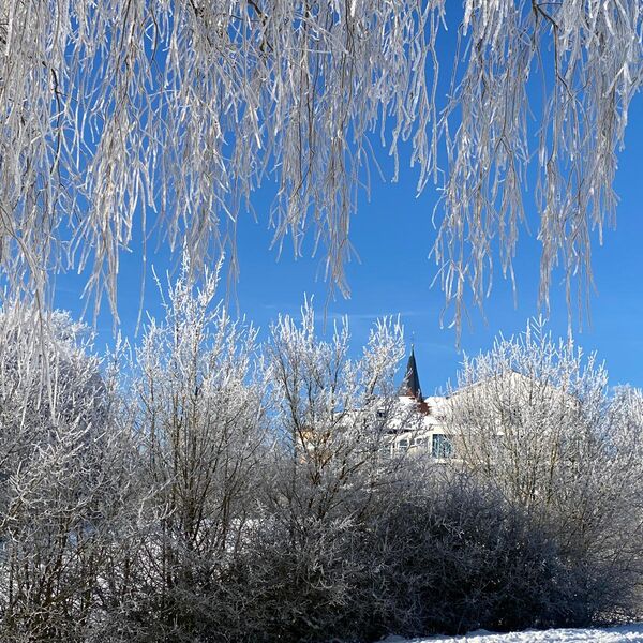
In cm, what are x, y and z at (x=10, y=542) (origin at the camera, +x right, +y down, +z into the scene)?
(-295, 210, 753)

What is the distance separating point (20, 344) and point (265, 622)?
302 inches

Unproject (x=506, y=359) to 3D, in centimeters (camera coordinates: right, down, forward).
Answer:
(316, 65, 1359)

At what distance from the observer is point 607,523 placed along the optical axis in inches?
468

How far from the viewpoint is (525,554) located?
10.2 metres

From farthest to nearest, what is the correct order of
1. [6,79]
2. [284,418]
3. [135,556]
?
[284,418] → [135,556] → [6,79]

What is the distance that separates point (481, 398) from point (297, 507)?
5.46 metres

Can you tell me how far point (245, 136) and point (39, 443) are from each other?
272 inches

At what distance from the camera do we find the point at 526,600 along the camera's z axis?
10.1 meters

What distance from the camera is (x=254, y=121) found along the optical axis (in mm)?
1637

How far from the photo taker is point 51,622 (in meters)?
7.64

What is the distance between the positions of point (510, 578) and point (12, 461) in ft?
19.9

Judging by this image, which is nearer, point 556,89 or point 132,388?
point 556,89

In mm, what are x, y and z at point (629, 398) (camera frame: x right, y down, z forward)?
(6550, 1629, 16906)

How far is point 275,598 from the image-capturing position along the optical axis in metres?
8.83

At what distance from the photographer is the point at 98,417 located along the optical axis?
947 cm

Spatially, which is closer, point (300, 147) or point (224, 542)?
point (300, 147)

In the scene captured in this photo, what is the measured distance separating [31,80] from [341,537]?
7.89 metres

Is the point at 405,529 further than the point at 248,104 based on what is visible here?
Yes

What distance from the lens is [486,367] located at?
13805 mm

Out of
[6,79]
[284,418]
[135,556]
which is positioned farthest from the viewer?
[284,418]

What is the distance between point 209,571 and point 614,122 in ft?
25.8

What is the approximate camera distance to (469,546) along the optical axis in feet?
32.3
